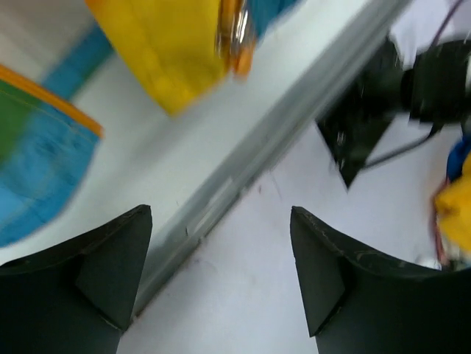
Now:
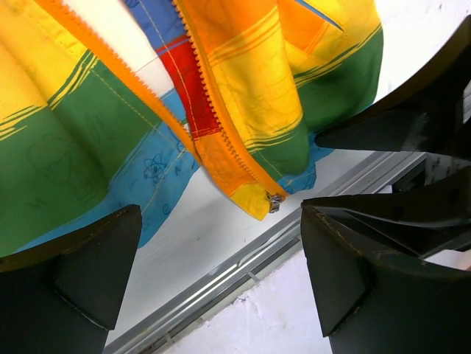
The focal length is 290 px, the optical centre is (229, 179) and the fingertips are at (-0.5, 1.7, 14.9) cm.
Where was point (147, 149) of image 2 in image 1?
[35, 128]
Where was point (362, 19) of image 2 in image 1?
out of view
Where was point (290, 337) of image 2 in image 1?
[264, 292]
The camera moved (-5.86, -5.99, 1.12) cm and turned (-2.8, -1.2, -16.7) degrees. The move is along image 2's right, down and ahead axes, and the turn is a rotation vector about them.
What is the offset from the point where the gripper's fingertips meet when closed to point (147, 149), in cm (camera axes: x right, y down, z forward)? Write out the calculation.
Same point in image 1: (35, 128)
Lens distortion: small
With the camera's turn undone = (35, 128) rotated by (2.8, 1.2, 16.7) degrees = (66, 61)
Parallax in y = 61 − 149 = -88 px
Pixels from centre = 61 − 179 = -118 px
Depth = (focal length × move down − pixels from centre × move ahead) ÷ parallax = (290 × (-5.99) − (-118) × 1.12) ÷ (-88) = (-1737.1 − (-132.16)) ÷ (-88) = -1604.94 ÷ (-88) = 18.2 cm
Right of the camera = (x − centre x) × depth ÷ focal length = (147 − 229) × 18.2 ÷ 290 = -5.1 cm
Down from the camera = (y − centre y) × depth ÷ focal length = (149 − 179) × 18.2 ÷ 290 = -1.9 cm
From the fingertips = (right, down, depth) − fingertips = (-5.1, -1.9, 18.2) − (-0.5, 1.7, 14.9) = (-4.6, -3.6, 3.3) cm
Between the fingers? no
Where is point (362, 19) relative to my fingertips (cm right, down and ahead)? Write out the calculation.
Same point in image 1: out of view, so can't triangulate
Depth ≈ 19.7 cm
Right of the camera = (x − centre x) × depth ÷ focal length = (362 − 229) × 19.7 ÷ 290 = 9.0 cm
Down from the camera = (y − centre y) × depth ÷ focal length = (19 − 179) × 19.7 ÷ 290 = -10.9 cm
From the fingertips = (right, down, depth) − fingertips = (9.0, -10.9, 19.7) − (-0.5, 1.7, 14.9) = (9.5, -12.6, 4.8) cm
Between the fingers? no
